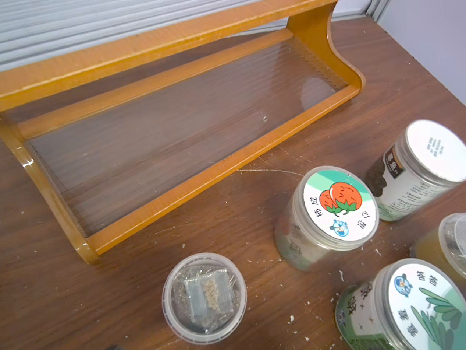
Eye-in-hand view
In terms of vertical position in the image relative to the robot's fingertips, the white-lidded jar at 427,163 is further up.
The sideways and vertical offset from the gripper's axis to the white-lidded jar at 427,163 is 204mm to the right and 5mm up.
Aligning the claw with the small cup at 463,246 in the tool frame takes 249mm to the right and 74mm down.
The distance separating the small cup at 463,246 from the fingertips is 309mm.
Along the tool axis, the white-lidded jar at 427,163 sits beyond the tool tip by 201mm.
